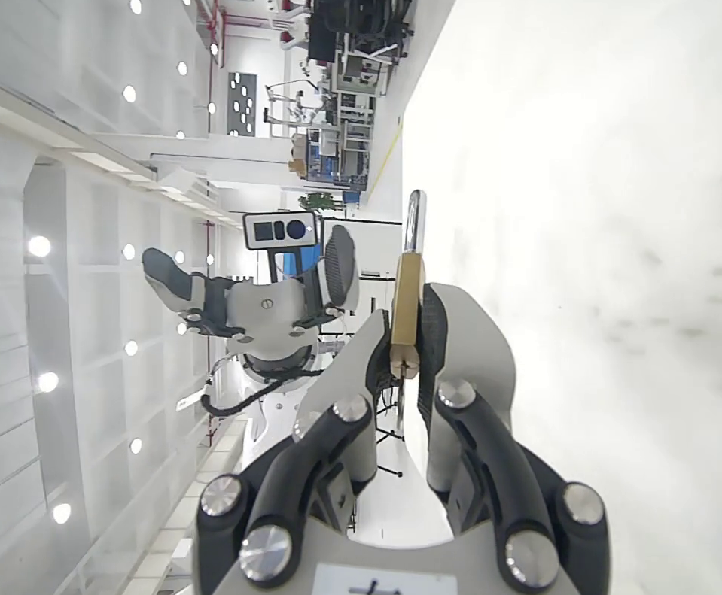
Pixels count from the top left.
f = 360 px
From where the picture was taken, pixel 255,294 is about 0.9 feet away.
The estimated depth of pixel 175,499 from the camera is 16.5 feet.
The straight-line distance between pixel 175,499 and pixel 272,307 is 20.0 feet.
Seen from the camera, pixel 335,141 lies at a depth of 17.7 feet.
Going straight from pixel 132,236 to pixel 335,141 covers 9.9 feet.
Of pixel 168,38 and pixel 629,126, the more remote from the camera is pixel 168,38.
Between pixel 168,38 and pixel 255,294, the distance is 20.0 feet.
